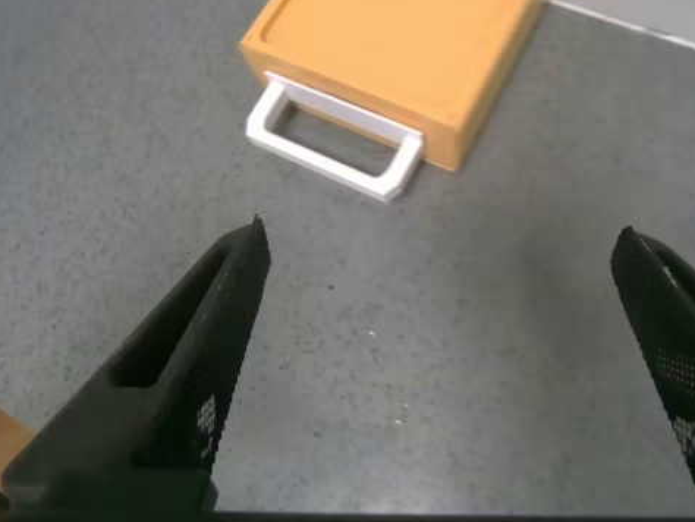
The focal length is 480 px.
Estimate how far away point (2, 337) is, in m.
0.415
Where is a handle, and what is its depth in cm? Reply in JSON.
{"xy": [285, 91], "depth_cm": 40.9}
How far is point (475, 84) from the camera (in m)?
0.354
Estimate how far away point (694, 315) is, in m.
0.089
